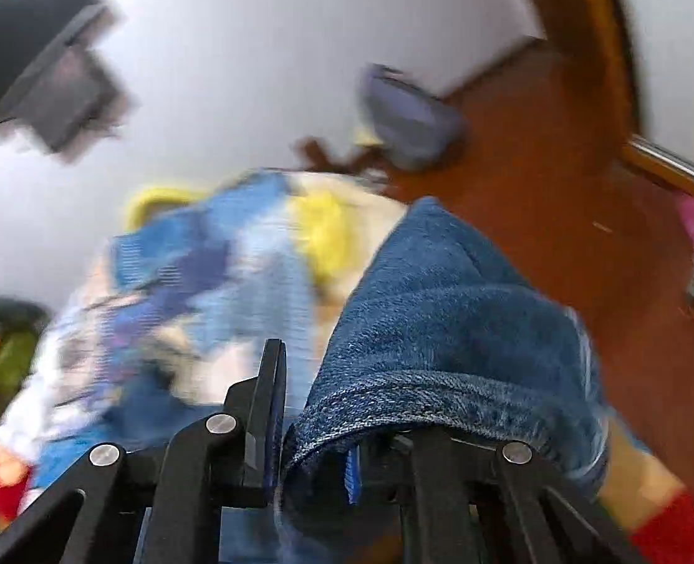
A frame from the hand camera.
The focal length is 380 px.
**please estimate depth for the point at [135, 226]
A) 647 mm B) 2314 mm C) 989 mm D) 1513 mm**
D

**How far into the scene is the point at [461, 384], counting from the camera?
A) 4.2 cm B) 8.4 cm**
B

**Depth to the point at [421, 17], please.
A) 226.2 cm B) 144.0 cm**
B

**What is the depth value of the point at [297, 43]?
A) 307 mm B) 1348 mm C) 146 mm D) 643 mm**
B

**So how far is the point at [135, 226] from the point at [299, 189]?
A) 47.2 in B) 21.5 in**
A

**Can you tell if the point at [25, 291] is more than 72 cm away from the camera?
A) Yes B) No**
A

